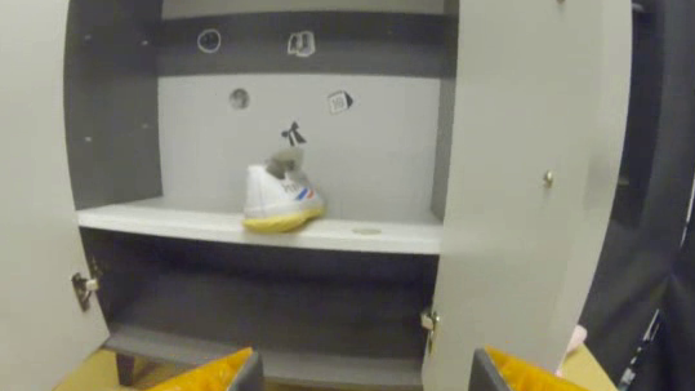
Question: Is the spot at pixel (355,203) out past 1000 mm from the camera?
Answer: no

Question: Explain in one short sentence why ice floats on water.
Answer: Ice is less dense than liquid water.

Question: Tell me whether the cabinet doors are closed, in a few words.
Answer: No, they're open.

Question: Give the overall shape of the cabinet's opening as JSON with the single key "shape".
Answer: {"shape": "rectangular"}

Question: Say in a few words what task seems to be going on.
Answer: Putting a shoe in a cabinet, or taking it out.

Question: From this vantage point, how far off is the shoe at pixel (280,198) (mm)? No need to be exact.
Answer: ~431 mm

